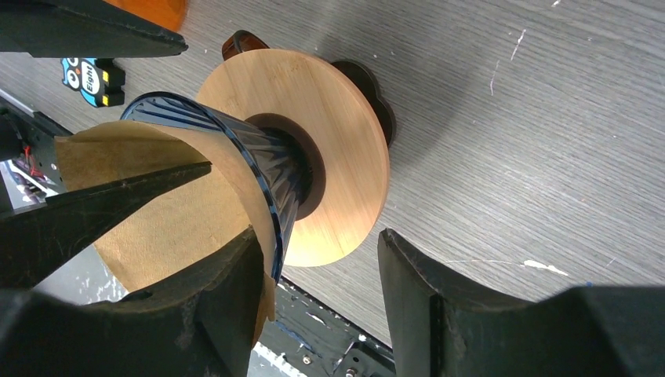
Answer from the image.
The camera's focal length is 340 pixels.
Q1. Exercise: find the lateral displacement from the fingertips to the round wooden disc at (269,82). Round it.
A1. 1 in left

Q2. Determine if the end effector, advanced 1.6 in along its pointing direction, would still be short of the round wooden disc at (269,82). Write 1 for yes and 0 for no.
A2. 1

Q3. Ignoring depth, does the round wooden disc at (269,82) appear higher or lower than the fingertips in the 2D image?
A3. higher

